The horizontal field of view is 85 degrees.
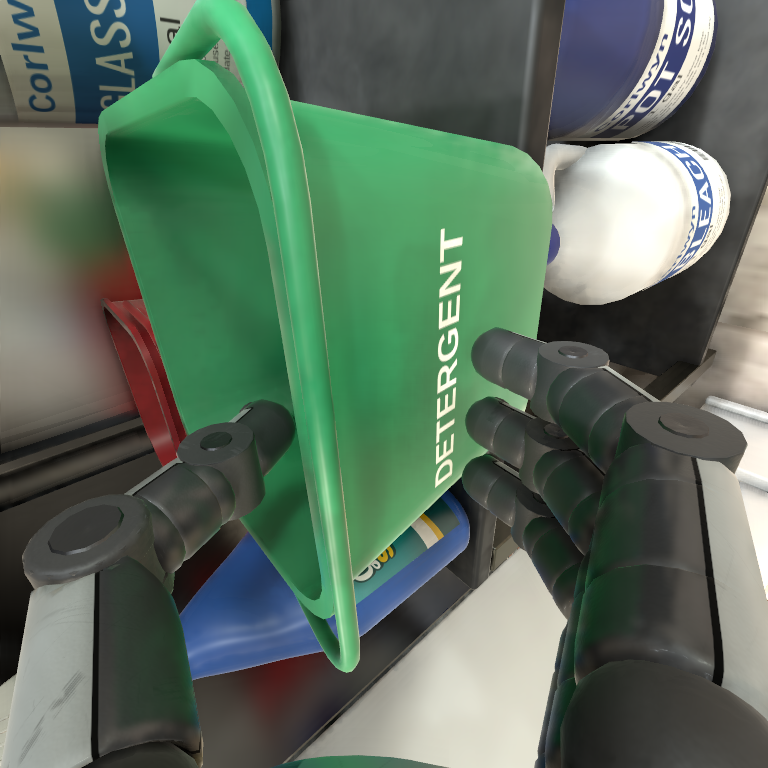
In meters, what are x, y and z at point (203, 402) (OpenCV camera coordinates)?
(-0.104, 0.011, 0.239)

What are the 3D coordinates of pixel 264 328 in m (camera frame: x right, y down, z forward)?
(-0.070, -0.033, 0.245)

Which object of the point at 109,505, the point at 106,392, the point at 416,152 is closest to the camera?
the point at 109,505

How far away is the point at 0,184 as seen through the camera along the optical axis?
31.4 cm

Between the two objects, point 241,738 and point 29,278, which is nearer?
point 241,738

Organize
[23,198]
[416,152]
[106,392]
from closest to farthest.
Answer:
[416,152] < [23,198] < [106,392]

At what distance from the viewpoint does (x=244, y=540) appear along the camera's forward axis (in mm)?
264

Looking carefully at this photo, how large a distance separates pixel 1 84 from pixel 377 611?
336 mm

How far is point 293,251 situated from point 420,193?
59 mm

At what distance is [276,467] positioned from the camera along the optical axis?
226 millimetres

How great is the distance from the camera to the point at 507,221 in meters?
0.14

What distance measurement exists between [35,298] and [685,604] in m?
0.46

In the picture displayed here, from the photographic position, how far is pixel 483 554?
0.30 metres

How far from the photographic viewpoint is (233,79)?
3.18 inches

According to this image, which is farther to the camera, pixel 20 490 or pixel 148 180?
pixel 20 490

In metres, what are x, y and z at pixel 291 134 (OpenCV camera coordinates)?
(-0.014, -0.038, 0.063)

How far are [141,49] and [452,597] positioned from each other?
45.5 centimetres

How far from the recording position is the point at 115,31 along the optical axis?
213mm

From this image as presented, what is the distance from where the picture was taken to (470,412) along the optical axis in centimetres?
13.0

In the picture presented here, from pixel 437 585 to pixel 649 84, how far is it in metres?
0.52

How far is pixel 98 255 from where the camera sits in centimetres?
36.7

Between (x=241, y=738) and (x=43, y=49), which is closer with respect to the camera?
(x=43, y=49)

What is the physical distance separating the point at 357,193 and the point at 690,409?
0.269 feet
